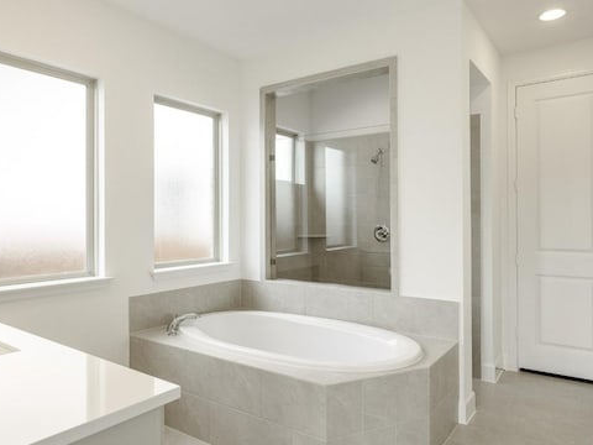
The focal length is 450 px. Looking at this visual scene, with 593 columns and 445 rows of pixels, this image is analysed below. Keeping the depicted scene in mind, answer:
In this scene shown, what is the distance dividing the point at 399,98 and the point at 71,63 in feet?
6.33

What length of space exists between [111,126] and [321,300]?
1774 mm

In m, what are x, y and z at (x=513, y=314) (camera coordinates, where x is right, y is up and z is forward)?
(1.71, -0.73, 3.53)

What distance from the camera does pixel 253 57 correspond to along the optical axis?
3.54 meters

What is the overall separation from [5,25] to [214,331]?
2.14 metres

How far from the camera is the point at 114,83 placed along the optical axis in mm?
2693

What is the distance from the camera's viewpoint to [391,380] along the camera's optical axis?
2110 mm

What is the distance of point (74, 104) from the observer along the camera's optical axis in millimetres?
2597

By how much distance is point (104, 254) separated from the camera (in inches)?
104

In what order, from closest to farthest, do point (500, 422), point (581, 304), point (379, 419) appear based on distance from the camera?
point (379, 419), point (500, 422), point (581, 304)

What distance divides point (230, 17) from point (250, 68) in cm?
73

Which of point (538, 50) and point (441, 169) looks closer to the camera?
point (441, 169)

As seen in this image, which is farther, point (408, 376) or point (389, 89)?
point (389, 89)

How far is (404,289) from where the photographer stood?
282cm

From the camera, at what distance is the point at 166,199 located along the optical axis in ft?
10.3

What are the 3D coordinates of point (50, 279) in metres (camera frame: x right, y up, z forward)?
(-1.34, -0.31, 2.45)

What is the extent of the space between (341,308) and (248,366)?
0.99 metres

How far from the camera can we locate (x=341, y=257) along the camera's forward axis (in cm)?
347

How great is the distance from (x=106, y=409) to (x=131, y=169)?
213 cm

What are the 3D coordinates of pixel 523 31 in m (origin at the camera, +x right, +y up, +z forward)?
(1.54, 1.30, 3.04)

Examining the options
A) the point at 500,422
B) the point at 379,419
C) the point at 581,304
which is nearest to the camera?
the point at 379,419

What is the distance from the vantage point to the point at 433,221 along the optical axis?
270 cm

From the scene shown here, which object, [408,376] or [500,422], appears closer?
[408,376]
